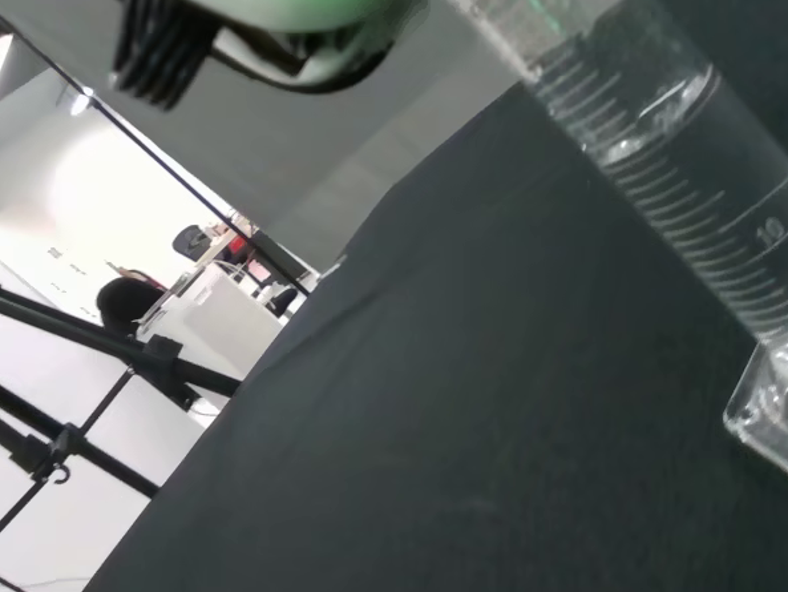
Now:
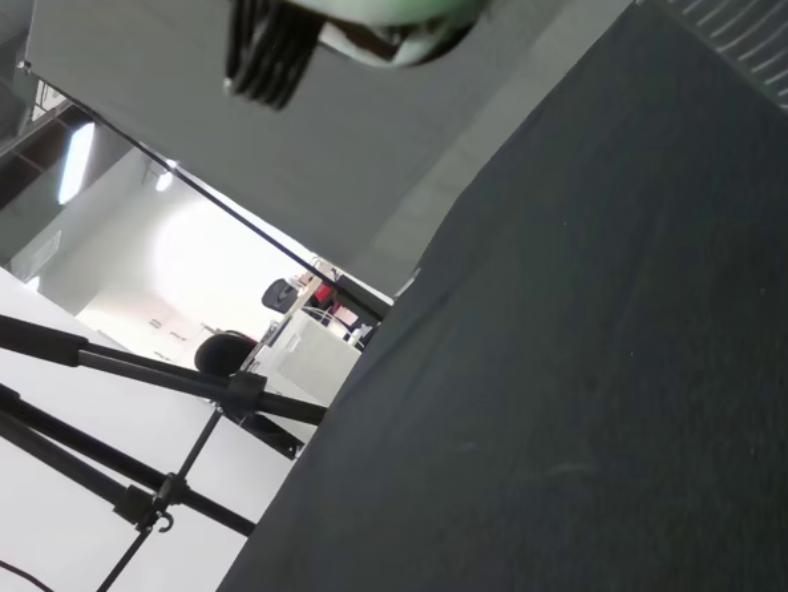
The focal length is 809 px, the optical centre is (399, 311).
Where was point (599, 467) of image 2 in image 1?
[506, 511]
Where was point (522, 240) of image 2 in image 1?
[453, 260]
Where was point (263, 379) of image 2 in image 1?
[179, 346]
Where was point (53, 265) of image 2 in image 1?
out of view
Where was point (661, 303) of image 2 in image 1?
[573, 368]
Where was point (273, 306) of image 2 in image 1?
[183, 252]
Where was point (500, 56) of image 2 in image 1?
[445, 43]
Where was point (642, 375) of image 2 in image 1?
[551, 433]
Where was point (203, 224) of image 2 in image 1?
[118, 157]
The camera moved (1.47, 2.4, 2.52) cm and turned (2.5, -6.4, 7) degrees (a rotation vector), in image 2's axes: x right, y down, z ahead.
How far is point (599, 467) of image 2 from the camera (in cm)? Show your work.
Match in image 1: (506, 511)
Lens distortion: small
With the camera's turn undone = (506, 511) rotated by (-2.5, 6.4, -7) degrees = (628, 533)
Shift in y = 533 − 467 = 66 px
Pixels from centre = 533 − 311 = 222 px
Depth = (focal length × move down − pixels from centre × move ahead) ÷ shift = (809 × 2.4 − 222 × 2.52) ÷ 66 = (1941.6 − 559.44) ÷ 66 = 1382.16 ÷ 66 = 20.9 cm
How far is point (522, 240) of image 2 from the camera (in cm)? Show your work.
Match in image 1: (453, 260)
Lens distortion: small
With the camera's turn undone = (453, 260) rotated by (-2.5, 6.4, -7) degrees = (540, 283)
Shift in y = 283 − 240 = 43 px
Pixels from centre = 283 − 311 = -28 px
Depth = (focal length × move down − pixels from centre × move ahead) ÷ shift = (809 × 2.4 − (-28) × 2.52) ÷ 43 = (1941.6 − (-70.56)) ÷ 43 = 2012.16 ÷ 43 = 46.8 cm
